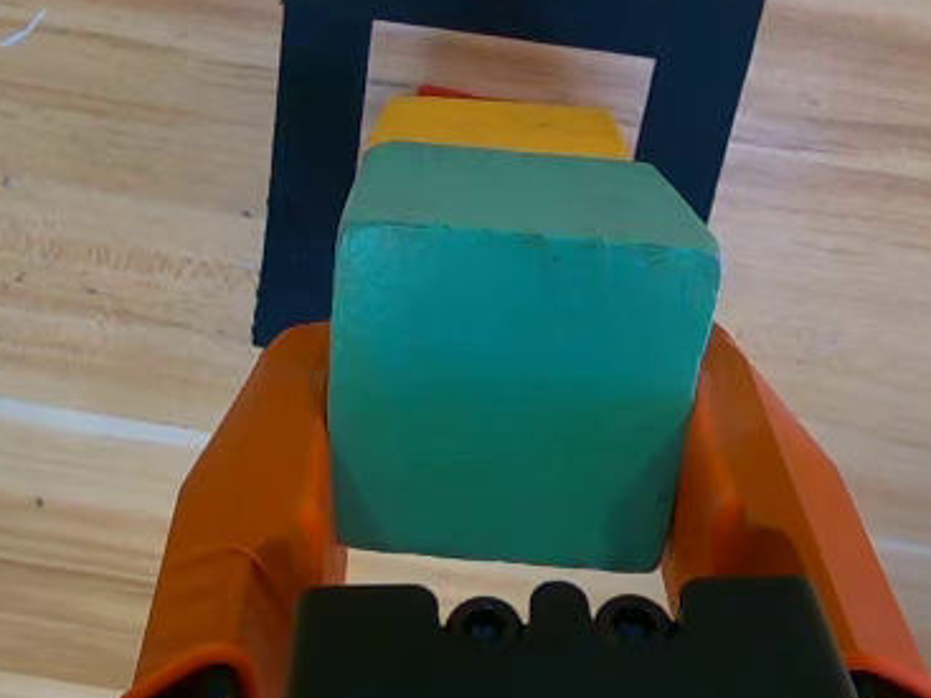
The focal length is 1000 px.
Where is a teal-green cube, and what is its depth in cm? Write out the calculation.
Position in the image: (523, 295)
Endpoints: (332, 341), (696, 371)
Span in the image = sqrt((696 - 332)**2 + (371 - 341)**2) = 365 px
Actual span ~ 4.0 cm
Depth = focal length * actual span / span in the image = 1000 * 4.0 / 365 = 11.0 cm
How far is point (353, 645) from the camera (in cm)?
7.5
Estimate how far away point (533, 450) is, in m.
0.12
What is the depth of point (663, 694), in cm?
7.1
